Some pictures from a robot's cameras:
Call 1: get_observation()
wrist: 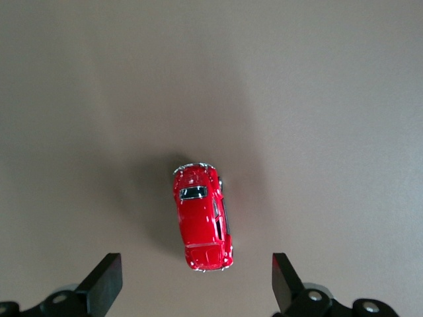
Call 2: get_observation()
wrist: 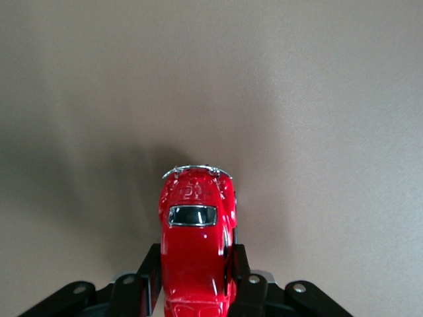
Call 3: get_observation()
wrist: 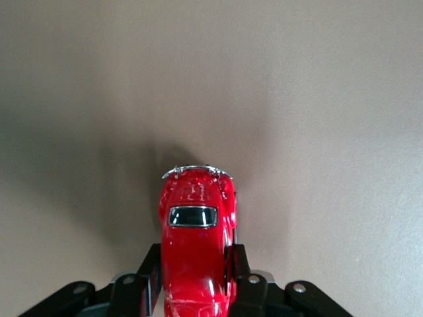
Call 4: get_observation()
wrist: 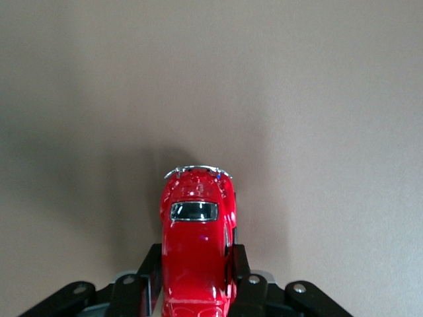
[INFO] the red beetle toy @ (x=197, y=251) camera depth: 0.129m.
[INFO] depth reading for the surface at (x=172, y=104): 0.160m.
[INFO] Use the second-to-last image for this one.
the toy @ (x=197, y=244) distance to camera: 0.131m.
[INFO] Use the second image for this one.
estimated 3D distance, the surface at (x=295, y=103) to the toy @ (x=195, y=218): 0.084m.
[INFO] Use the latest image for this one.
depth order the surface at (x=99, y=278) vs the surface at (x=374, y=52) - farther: The surface at (x=99, y=278).
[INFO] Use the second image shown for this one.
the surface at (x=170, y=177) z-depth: 0.144m.
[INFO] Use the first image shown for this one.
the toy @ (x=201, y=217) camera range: 0.230m.
